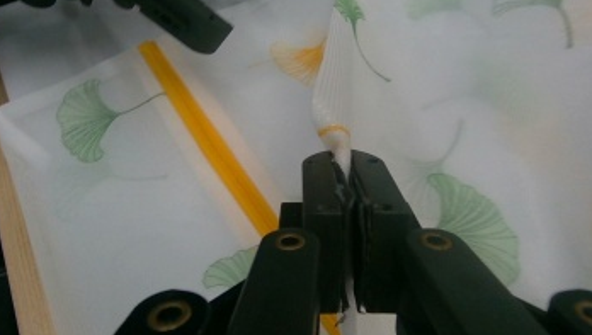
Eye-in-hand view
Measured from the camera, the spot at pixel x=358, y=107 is 19 centimeters away.
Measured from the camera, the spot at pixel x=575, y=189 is 16 centimeters away.
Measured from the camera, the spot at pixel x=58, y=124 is 21 centimeters away.
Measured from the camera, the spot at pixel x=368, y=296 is 8 centimeters away.
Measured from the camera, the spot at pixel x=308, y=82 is 21 centimeters away.
